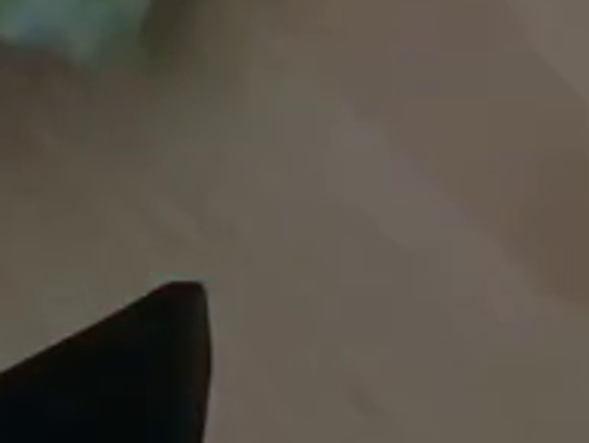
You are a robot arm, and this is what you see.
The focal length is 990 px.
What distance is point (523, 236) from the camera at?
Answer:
15.4 centimetres.
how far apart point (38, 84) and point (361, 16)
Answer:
5.7 centimetres.
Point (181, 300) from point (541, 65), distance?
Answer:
7.8 centimetres.
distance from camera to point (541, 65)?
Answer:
15.3 centimetres.
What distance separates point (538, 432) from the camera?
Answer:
15.4 centimetres.
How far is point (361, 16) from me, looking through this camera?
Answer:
16.1 centimetres.
